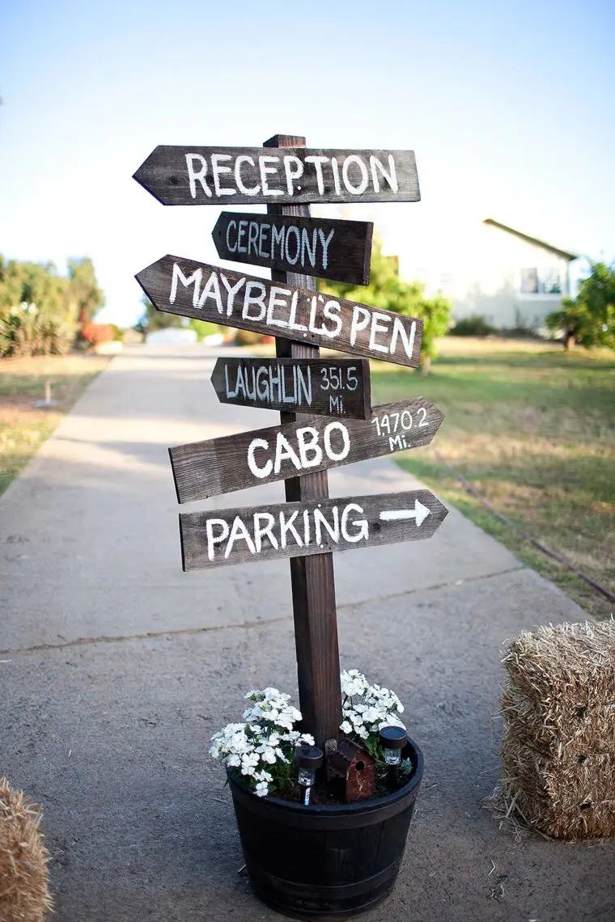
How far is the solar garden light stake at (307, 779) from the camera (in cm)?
297.1
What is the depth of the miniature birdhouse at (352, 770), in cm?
302.1
